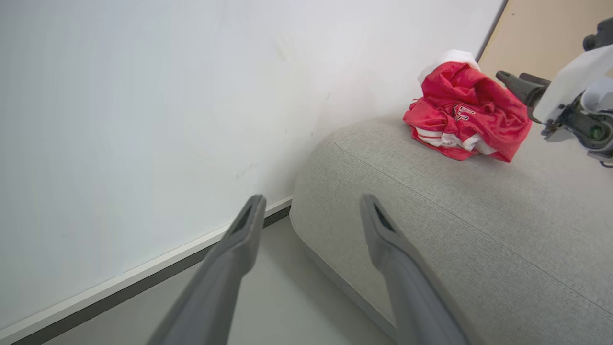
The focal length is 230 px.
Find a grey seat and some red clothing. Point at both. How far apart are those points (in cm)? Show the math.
Grey seat: at (455, 215), depth ~ 30.6 cm
Red clothing: at (467, 113), depth ~ 36.4 cm
Offset across the image ~ 16.4 cm
Depth offset = 36.4 - 30.6 = 5.8 cm
Distance = sqrt(offset across the image**2 + depth offset**2) = sqrt(16.4**2 + 5.8**2) = 17.4 cm
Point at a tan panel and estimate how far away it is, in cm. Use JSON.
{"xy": [540, 38], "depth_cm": 88.6}
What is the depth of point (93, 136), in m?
0.285
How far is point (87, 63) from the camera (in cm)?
24.7
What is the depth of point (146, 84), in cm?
29.8
